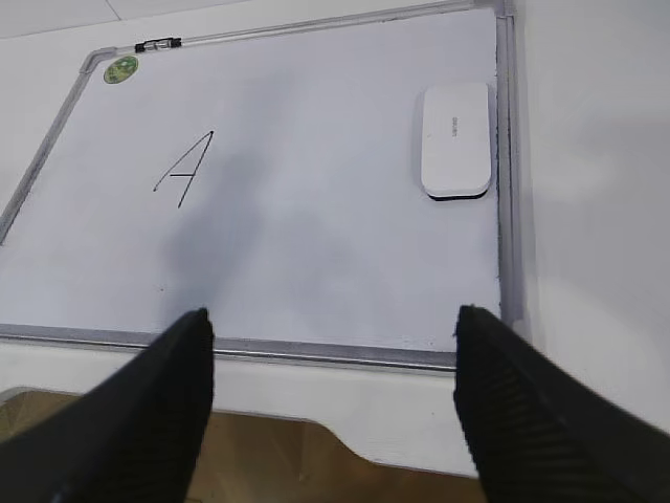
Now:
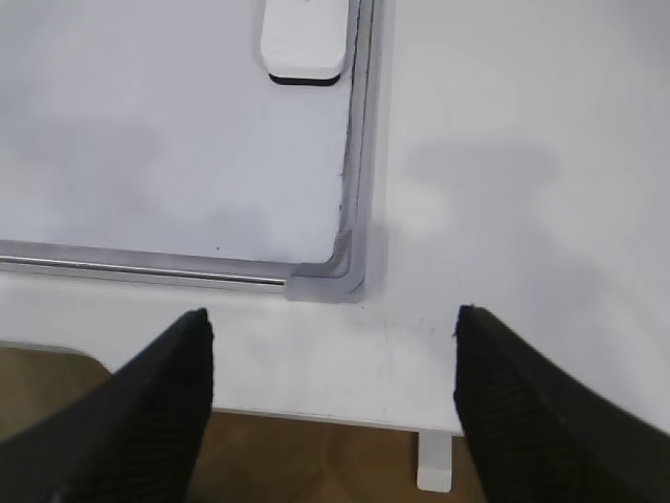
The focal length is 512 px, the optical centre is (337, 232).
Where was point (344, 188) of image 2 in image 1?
[501, 286]
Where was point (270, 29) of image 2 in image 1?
[427, 161]
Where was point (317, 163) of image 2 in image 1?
[476, 267]
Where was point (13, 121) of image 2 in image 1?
[250, 249]
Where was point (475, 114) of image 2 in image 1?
[613, 211]
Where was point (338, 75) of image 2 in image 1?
[486, 190]
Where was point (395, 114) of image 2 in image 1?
[538, 217]
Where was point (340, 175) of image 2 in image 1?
[497, 277]
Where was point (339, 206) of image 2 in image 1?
[499, 305]
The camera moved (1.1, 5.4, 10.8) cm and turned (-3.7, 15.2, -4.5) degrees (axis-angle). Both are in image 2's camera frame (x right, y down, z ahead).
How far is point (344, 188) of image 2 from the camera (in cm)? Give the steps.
Same point in image 1: (501, 286)
Lens distortion: small
With the camera's turn undone = (501, 286) rotated by (3.7, -15.2, 4.5) degrees = (356, 258)
Shift in y = 258 - 188 = 70 px
Pixels from centre = 258 - 232 = 26 px
Depth = (focal length · move down - pixels from centre · move ahead) / shift = (512 · 5.4 - 26 · 10.8) / 70 = (2764.8 - 280.8) / 70 = 2484 / 70 = 35.5 cm
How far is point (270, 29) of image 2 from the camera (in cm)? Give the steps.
Same point in image 1: (427, 161)
Lens distortion: small
With the camera's turn undone = (427, 161) rotated by (3.7, -15.2, 4.5) degrees = (297, 130)
Shift in y = 130 - 29 = 101 px
Pixels from centre = 130 - 232 = -102 px
Depth = (focal length · move down - pixels from centre · move ahead) / shift = (512 · 5.4 - (-102) · 10.8) / 101 = (2764.8 - (-1101.6)) / 101 = 3866.4 / 101 = 38.3 cm
